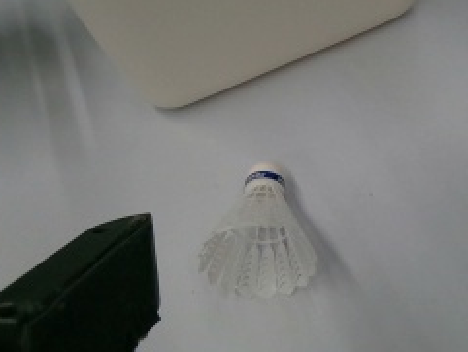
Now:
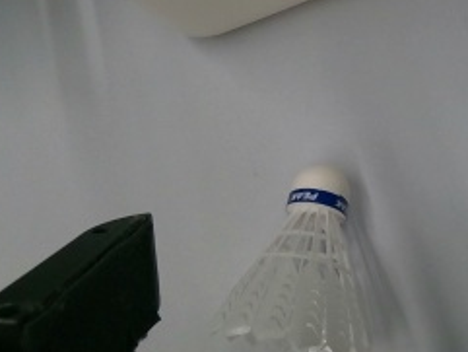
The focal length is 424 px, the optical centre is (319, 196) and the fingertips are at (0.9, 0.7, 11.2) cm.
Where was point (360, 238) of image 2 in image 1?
[297, 209]
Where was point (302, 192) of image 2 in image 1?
[254, 174]
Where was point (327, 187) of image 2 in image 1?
[271, 170]
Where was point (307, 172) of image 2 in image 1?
[256, 167]
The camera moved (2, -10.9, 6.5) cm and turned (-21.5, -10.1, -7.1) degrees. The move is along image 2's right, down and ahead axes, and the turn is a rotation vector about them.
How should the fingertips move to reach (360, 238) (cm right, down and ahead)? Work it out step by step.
Same point in image 1: (297, 209)
Lens distortion: small
Without the rotation = (297, 209) rotated by (21.5, 10.1, 7.1) degrees = (383, 45)
Parallax in y = 45 - 238 = -193 px
Pixels from centre = 45 - 196 = -151 px
Depth = (focal length * move down - pixels from centre * move ahead) / parallax = (424 * (-10.9) - (-151) * 6.5) / (-193) = (-4621.6 - (-981.5)) / (-193) = -3640.1 / (-193) = 18.9 cm
Right of the camera = (x - centre x) * depth / focal length = (360 - 319) * 18.9 / 424 = 1.8 cm
Down from the camera = (y - centre y) * depth / focal length = (238 - 196) * 18.9 / 424 = 1.9 cm
From the fingertips = (right, down, depth) - fingertips = (1.8, 1.9, 18.9) - (0.9, 0.7, 11.2) = (0.9, 1.2, 7.7) cm
Would closing now pinch that exact spot? no
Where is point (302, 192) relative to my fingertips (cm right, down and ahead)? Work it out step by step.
Same point in image 1: (254, 174)
Lens distortion: small
Without the rotation = (254, 174) rotated by (21.5, 10.1, 7.1) degrees = (341, 0)
Parallax in y = 0 - 192 = -192 px
Pixels from centre = 0 - 196 = -196 px
Depth = (focal length * move down - pixels from centre * move ahead) / parallax = (424 * (-10.9) - (-196) * 6.5) / (-192) = (-4621.6 - (-1274)) / (-192) = -3347.6 / (-192) = 17.4 cm
Right of the camera = (x - centre x) * depth / focal length = (302 - 319) * 17.4 / 424 = -0.7 cm
Down from the camera = (y - centre y) * depth / focal length = (192 - 196) * 17.4 / 424 = -0.2 cm
From the fingertips = (right, down, depth) - fingertips = (-0.7, -0.2, 17.4) - (0.9, 0.7, 11.2) = (-1.6, -0.9, 6.2) cm
Would closing now pinch that exact spot? no
